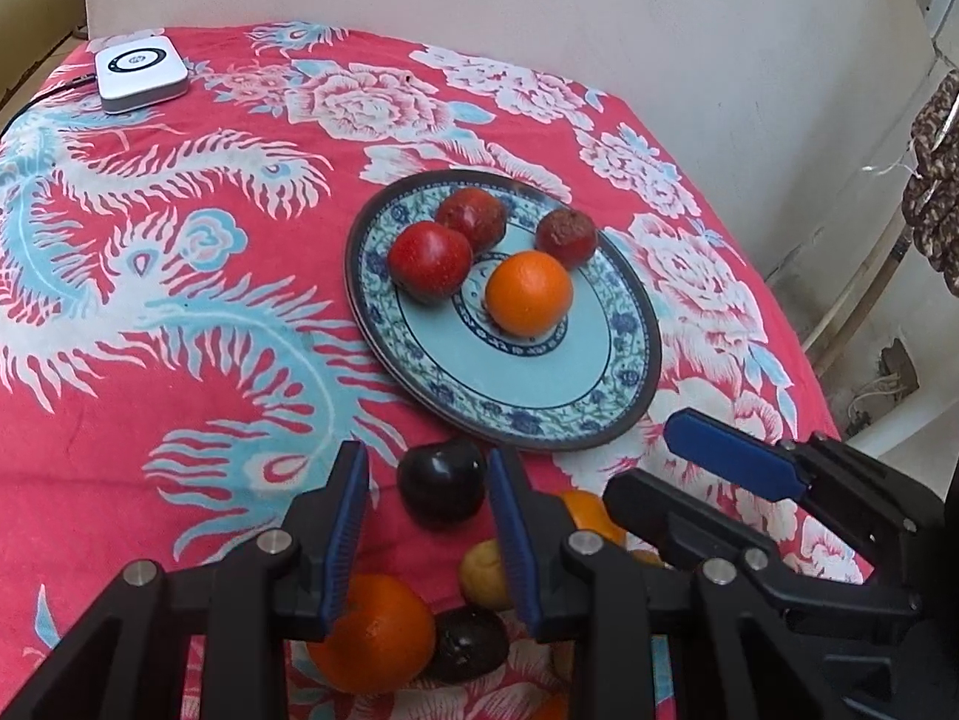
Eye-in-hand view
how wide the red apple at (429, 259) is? ~3.0 cm.
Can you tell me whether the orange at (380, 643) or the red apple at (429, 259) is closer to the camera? The orange.
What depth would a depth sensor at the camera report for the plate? ~17.8 cm.
